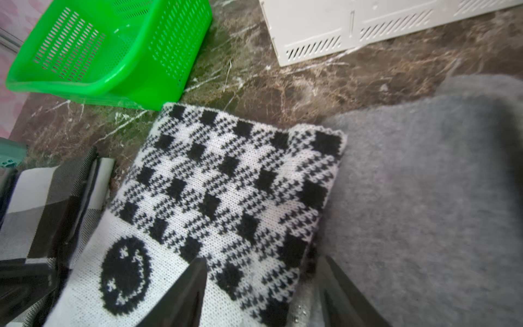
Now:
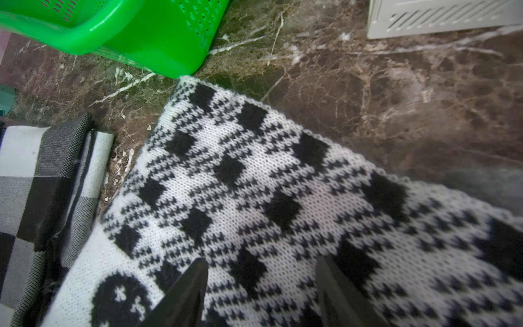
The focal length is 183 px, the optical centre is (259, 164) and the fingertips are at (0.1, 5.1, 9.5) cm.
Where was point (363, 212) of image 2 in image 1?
[271, 152]
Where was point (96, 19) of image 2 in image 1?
[109, 74]
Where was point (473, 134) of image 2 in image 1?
[340, 108]
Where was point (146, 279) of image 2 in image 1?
[143, 235]
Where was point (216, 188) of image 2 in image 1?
[188, 164]
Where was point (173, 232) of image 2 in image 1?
[161, 197]
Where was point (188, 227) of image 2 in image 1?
[171, 191]
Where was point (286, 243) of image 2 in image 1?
[231, 183]
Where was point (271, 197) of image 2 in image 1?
[222, 160]
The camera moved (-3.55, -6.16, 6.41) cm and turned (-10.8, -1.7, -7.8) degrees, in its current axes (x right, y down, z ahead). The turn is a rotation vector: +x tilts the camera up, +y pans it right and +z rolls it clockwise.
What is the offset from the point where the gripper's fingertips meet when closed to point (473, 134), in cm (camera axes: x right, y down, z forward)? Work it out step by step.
In image 1: (340, 108)
Lens distortion: small
Corrected for the turn = (340, 108) rotated by (10.8, 1.7, 7.8) degrees = (363, 80)
Disparity in x = 363 − 473 = -110 px
Pixels from centre = 363 − 259 = 104 px
Depth = (focal length × move right − pixels from centre × move ahead) ÷ disparity = (183 × (-3.55) − 104 × 6.41) ÷ (-110) = (-649.65 − 666.64) ÷ (-110) = -1316.29 ÷ (-110) = 12.0 cm
Right of the camera ≈ 14.0 cm
Down from the camera ≈ -1.8 cm
From the fingertips = (right, down, depth) − fingertips = (14.0, -1.8, 12.0) − (0.1, 5.1, 9.5) = (13.9, -6.9, 2.5) cm
Between the fingers? no
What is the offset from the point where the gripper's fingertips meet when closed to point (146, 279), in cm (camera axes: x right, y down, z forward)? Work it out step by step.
In image 1: (143, 235)
Lens distortion: small
Corrected for the turn = (143, 235) rotated by (10.8, 1.7, 7.8) degrees = (150, 182)
Disparity in y = 182 − 279 = -97 px
Pixels from centre = 182 − 164 = 18 px
Depth = (focal length × move down − pixels from centre × move ahead) ÷ disparity = (183 × (-6.16) − 18 × 6.41) ÷ (-97) = (-1127.28 − 115.38) ÷ (-97) = -1242.66 ÷ (-97) = 12.8 cm
Right of the camera ≈ -7.9 cm
Down from the camera ≈ 7.5 cm
From the fingertips = (right, down, depth) − fingertips = (-7.9, 7.5, 12.8) − (0.1, 5.1, 9.5) = (-8.0, 2.4, 3.3) cm
Between the fingers? no
